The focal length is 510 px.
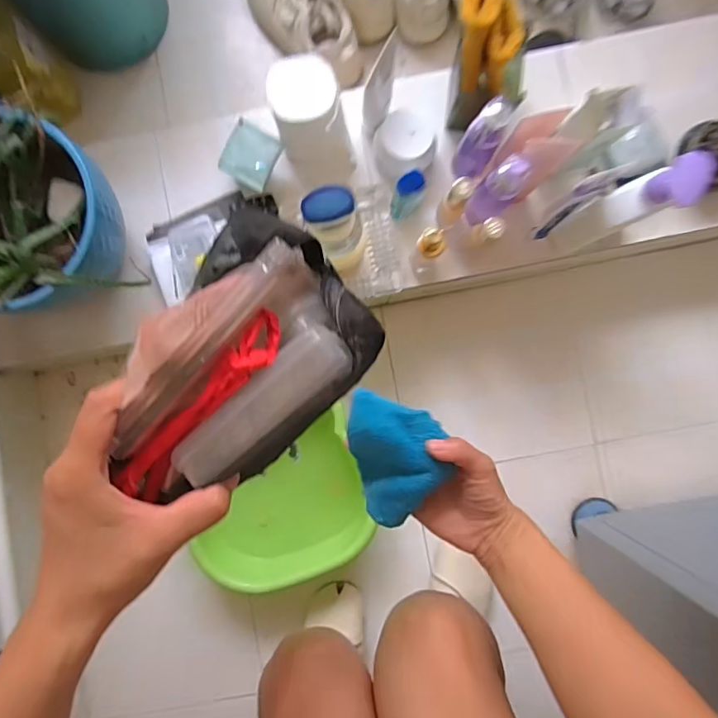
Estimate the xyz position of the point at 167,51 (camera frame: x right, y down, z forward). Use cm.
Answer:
(-31.1, -49.5, 80.4)

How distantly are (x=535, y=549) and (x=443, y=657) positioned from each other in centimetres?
11.1

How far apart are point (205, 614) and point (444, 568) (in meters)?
0.477

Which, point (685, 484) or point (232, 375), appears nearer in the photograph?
point (232, 375)

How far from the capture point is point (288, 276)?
26.5 centimetres

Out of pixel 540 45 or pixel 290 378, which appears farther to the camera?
pixel 540 45

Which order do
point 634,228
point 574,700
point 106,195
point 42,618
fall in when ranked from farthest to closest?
point 634,228 > point 106,195 > point 574,700 > point 42,618

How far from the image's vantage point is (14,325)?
72.6 cm

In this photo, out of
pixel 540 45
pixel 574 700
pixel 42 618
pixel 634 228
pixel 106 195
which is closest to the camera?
pixel 42 618

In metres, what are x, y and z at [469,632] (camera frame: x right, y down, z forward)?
(0.087, 0.218, 0.417)

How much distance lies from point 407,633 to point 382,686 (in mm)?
47

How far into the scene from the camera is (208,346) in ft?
0.848

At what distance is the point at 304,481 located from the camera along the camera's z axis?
0.784m

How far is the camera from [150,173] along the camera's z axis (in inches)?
27.78

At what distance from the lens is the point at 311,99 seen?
60.0 cm

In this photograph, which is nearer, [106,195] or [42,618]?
[42,618]

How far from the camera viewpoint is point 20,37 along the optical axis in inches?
25.32

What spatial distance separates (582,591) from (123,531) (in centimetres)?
31.8

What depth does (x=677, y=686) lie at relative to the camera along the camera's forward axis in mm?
324

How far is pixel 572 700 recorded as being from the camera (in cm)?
35.2

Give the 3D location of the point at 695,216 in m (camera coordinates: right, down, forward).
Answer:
(0.430, -0.184, 0.684)

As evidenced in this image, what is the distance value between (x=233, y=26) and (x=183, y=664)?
1.099 metres

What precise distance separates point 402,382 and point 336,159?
34.2cm
